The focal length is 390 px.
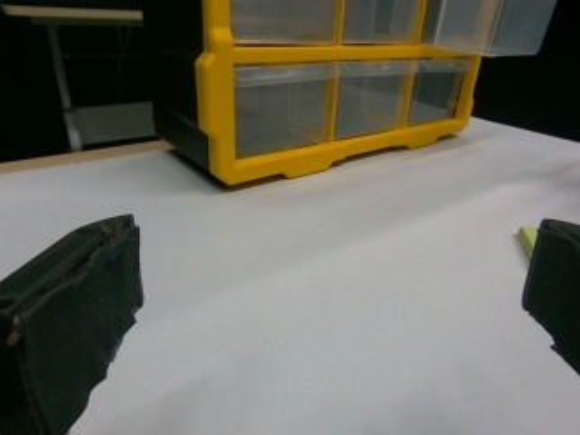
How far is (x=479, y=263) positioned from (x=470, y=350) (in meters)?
0.088

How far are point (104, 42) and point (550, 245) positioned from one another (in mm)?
1731

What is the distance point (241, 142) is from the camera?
0.355 m

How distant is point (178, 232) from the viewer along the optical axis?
28.9 centimetres

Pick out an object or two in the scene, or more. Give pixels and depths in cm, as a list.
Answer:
- box [338,89]: 39.4 cm

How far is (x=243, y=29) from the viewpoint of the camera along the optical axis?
311 mm

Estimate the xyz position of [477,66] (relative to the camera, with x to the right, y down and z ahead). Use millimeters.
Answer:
(250, -202, 519)

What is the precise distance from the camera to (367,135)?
0.451 metres

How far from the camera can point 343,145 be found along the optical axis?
16.45 inches

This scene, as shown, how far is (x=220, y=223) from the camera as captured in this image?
0.303 m

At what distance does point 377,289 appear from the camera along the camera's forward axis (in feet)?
0.784

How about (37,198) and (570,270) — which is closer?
(570,270)

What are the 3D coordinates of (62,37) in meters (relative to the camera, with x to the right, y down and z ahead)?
(-0.807, -0.640, 1.398)

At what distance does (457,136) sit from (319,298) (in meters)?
0.426

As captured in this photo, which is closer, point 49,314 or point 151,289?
point 49,314

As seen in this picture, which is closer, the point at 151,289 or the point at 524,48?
the point at 151,289

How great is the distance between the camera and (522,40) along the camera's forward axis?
0.417m

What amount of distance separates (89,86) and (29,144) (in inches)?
11.99
